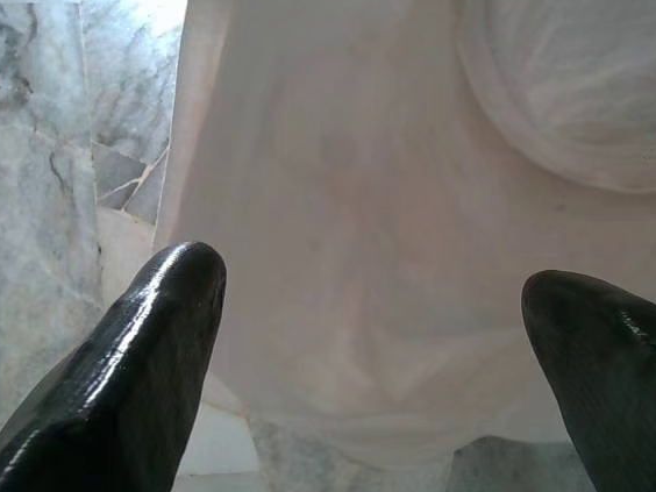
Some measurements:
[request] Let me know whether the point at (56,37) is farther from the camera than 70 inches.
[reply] no
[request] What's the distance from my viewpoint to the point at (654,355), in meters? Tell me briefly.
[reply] The point at (654,355) appears at a camera distance of 0.063 meters.
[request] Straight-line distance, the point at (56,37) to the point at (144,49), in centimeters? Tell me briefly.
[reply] The distance separating the point at (56,37) and the point at (144,49) is roughly 15.7 centimeters.
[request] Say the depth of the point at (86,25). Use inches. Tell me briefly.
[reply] The range from the camera to the point at (86,25) is 37.2 inches.
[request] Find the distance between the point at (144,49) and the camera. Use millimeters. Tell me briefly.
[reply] The point at (144,49) sits 946 millimeters from the camera.
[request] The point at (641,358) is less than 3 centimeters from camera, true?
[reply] no
